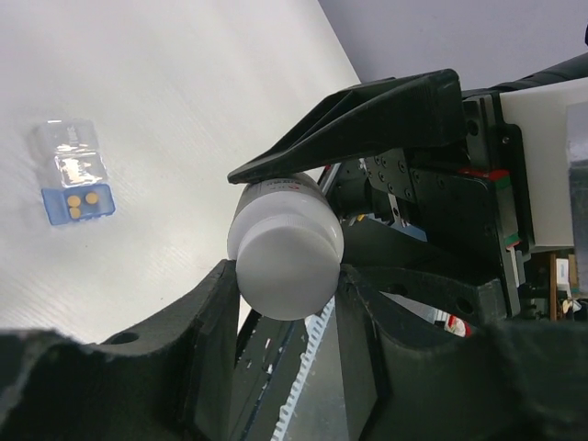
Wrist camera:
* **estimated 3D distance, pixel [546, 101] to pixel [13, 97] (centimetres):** 36
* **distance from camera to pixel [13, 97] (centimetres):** 29
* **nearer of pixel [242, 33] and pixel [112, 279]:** pixel [112, 279]
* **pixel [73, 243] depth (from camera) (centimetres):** 31
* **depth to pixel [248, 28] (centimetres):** 51
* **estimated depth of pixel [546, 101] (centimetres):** 11
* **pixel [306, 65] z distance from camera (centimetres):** 60
